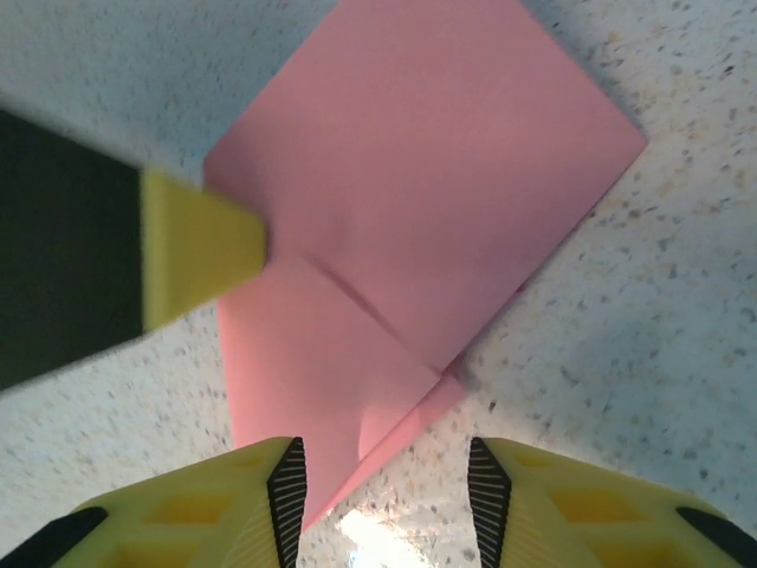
TCP correction for the pink paper at (427, 148) (m; count right and up as positive) = [0.01, 0.05]
gripper advance to level with the pink paper at (427, 148) (m) = 0.08
